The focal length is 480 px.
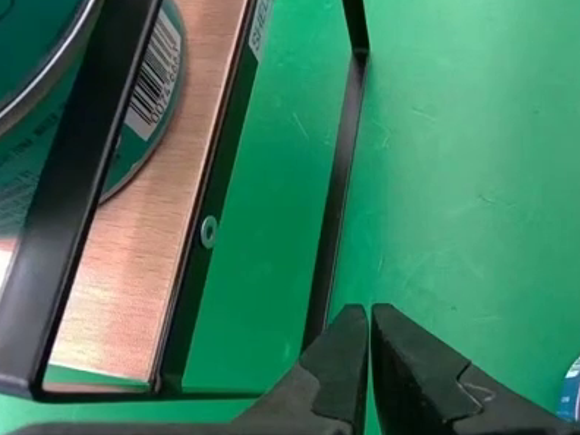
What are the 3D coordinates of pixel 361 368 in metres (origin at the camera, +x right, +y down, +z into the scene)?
(0.011, 0.023, 0.071)

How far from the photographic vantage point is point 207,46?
0.402ft

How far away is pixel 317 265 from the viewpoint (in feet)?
0.799

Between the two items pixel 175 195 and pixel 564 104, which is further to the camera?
pixel 564 104

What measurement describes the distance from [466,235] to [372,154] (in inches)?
2.62

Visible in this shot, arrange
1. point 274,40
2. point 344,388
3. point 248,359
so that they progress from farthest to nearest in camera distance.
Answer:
point 274,40, point 248,359, point 344,388

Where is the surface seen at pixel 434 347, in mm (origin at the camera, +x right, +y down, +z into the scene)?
(24, 22, 78)

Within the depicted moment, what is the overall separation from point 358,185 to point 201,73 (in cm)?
14.7

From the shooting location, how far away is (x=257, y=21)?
0.417ft

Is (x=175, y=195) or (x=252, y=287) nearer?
(x=175, y=195)

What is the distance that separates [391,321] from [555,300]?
0.157 meters

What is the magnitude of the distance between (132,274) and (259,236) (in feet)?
0.505

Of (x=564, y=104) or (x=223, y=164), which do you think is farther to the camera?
(x=564, y=104)

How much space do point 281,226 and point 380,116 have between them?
82 millimetres

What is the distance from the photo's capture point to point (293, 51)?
29.4 cm

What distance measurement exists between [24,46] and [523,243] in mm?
213

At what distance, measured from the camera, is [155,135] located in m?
0.112

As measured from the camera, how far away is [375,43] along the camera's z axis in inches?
11.13

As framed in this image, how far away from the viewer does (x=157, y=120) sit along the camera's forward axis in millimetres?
111

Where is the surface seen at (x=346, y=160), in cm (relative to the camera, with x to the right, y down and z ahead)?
(3.1, -3.1, 26.0)

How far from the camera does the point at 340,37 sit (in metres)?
0.290

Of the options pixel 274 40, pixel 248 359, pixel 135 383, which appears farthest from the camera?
pixel 274 40

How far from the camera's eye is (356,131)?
0.265m
